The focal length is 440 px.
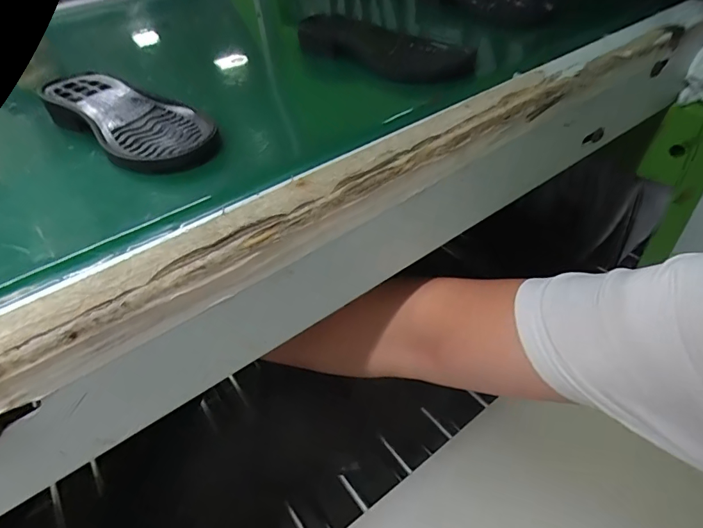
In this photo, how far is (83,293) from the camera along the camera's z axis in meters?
0.200

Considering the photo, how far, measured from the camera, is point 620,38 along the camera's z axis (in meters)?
0.398

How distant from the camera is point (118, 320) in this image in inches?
7.61

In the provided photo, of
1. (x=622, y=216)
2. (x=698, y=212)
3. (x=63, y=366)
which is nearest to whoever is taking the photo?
(x=63, y=366)

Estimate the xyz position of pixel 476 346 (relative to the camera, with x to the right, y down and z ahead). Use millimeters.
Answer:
(93, 62, 327)

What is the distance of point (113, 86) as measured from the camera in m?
0.375

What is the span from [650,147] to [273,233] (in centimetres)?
45.6

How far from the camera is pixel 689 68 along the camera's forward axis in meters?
0.423

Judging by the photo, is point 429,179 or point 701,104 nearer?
point 429,179

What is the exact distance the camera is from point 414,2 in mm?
620

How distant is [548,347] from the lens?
265 mm

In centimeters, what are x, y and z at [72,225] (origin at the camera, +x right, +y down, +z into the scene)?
(-16.2, -2.3, 25.4)

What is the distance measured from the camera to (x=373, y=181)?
9.67 inches

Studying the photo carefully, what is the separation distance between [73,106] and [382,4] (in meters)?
0.549

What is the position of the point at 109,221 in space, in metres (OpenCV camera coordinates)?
(-0.140, -0.025, 0.251)

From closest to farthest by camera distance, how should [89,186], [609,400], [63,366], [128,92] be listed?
[63,366], [609,400], [89,186], [128,92]

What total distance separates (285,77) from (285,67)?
0.089 feet

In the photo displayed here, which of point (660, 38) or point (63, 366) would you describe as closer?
point (63, 366)

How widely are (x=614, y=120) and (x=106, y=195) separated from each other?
0.411m

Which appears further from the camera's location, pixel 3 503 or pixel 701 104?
pixel 701 104

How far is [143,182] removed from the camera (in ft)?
0.934

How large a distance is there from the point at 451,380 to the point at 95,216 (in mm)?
272

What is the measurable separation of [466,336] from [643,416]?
117 millimetres
